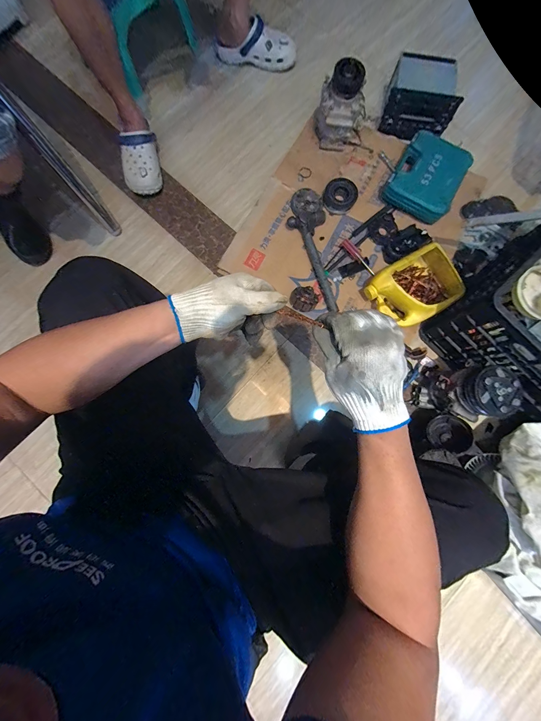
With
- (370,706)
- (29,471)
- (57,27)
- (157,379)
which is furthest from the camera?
(57,27)

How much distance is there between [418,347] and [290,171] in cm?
71.3

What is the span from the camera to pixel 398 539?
262mm

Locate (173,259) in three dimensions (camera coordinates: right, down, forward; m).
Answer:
(-0.306, -0.319, 0.834)

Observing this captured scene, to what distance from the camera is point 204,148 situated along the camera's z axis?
36.58 inches

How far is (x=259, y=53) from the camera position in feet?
3.077

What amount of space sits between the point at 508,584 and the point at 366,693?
0.653 m

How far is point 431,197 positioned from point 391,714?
41.57 inches

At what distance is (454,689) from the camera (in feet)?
2.285

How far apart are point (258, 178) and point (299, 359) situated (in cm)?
63.4

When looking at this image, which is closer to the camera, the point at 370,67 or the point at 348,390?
the point at 348,390

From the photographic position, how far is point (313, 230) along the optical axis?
0.830 metres

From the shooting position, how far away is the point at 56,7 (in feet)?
1.975

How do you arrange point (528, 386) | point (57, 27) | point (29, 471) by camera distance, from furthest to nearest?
point (57, 27)
point (29, 471)
point (528, 386)

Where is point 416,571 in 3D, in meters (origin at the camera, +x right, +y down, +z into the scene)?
(0.142, 0.205, 0.256)

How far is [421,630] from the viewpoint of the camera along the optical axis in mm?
245

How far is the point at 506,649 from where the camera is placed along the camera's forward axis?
0.702 meters

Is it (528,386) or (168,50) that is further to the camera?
(168,50)

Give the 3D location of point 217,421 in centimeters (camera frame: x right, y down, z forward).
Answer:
(-15.3, 17.6, 76.4)

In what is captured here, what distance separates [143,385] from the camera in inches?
18.58

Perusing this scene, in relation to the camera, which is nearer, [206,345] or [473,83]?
[206,345]

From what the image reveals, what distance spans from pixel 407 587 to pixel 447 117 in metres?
1.249

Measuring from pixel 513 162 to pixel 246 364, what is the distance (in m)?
1.155
